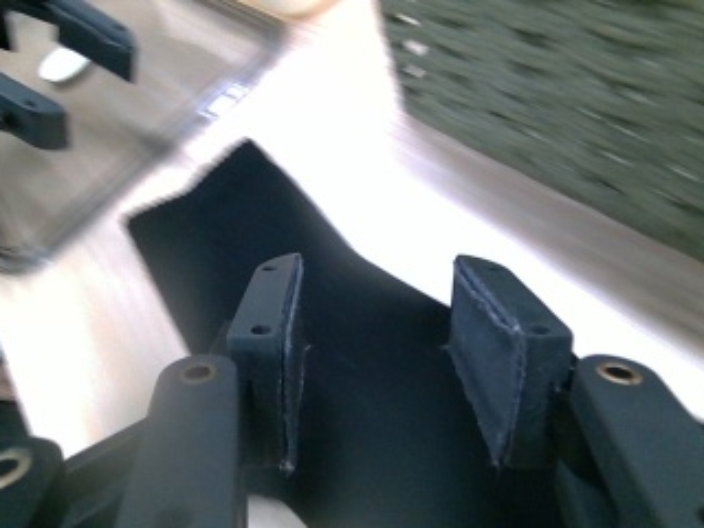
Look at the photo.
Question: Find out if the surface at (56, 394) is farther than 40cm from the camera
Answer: No

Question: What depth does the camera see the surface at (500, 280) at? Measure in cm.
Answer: 9.2cm

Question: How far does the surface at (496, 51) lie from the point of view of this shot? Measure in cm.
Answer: 14.3cm

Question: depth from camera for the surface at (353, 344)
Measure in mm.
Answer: 160mm

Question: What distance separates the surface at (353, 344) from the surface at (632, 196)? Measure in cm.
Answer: 9.7cm

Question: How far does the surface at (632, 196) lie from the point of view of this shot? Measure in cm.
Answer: 14.4cm

